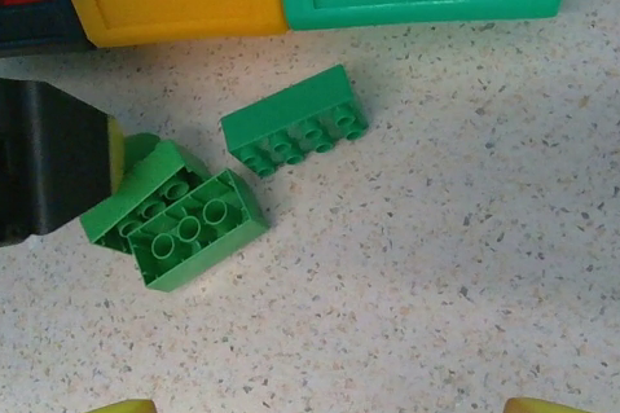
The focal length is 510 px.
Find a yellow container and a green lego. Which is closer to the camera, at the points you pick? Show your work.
Yellow container: pixel (159, 3), depth ≈ 25.8 cm
Green lego: pixel (303, 119), depth ≈ 22.9 cm
Comparison: 22.9 < 25.8
Answer: green lego
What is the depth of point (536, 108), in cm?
22.7
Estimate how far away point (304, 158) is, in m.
0.259
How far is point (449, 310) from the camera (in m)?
0.219
